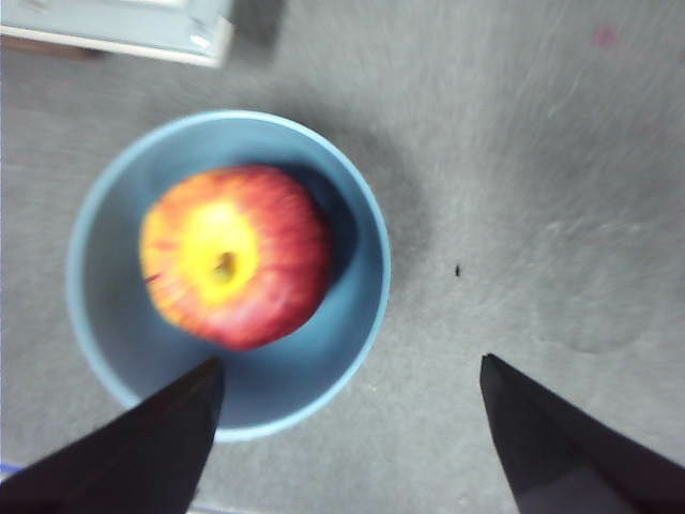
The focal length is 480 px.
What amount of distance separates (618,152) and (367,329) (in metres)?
0.150

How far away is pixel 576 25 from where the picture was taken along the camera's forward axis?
0.763ft

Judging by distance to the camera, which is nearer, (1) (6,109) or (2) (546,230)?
(2) (546,230)

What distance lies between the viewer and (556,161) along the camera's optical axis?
0.751 feet

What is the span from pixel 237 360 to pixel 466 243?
0.119 m

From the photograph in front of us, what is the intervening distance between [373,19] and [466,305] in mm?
147

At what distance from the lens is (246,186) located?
0.171 metres

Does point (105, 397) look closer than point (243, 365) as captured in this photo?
No

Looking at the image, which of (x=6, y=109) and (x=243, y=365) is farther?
(x=6, y=109)

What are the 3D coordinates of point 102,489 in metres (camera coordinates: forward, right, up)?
(0.073, -0.038, -0.035)

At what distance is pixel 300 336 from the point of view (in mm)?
216

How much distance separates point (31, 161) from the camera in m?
0.247

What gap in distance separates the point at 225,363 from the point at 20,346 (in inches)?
4.39

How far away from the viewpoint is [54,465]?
75 millimetres

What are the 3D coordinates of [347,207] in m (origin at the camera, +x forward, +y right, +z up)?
(0.201, -0.002, 0.020)

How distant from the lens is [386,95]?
236 mm

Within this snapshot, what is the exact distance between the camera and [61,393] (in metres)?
0.239

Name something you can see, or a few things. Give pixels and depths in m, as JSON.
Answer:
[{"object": "apple", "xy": [234, 255], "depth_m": 0.171}]
